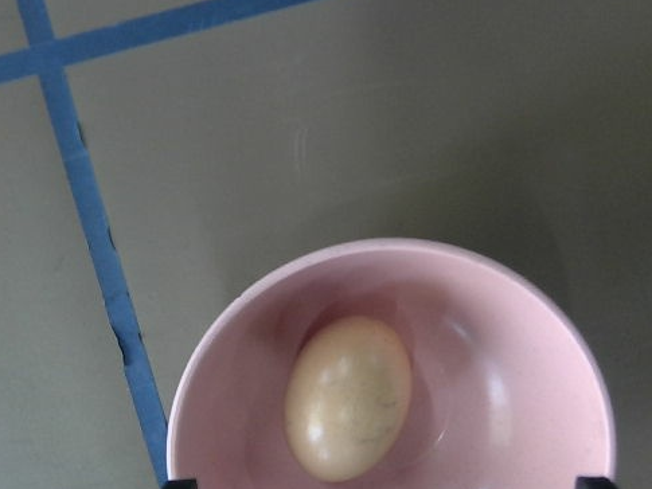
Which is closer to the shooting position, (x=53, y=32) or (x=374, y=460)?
(x=374, y=460)

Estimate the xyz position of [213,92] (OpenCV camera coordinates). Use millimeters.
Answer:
(-41, -56, 230)

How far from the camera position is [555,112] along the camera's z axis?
0.750 ft

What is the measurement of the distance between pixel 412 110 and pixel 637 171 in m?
0.087

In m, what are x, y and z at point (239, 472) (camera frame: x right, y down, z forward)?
(-0.030, 0.079, 0.214)

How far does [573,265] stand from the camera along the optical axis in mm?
234

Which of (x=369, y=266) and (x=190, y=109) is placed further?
(x=190, y=109)

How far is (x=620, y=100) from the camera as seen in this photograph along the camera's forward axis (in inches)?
8.97

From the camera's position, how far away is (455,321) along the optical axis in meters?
0.222

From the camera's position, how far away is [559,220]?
232 mm

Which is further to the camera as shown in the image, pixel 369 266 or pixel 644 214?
pixel 644 214

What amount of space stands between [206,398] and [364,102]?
118 mm

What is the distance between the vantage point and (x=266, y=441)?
225mm

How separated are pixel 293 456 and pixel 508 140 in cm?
13.8

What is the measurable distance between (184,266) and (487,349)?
11.6 cm

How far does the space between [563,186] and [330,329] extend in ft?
0.337

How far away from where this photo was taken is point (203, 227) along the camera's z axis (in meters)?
0.234

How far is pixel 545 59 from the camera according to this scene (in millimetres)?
227

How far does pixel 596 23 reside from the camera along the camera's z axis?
22.6 centimetres

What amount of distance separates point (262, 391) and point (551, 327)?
10.1 centimetres

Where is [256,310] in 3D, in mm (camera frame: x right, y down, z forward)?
(-21, 20, 191)
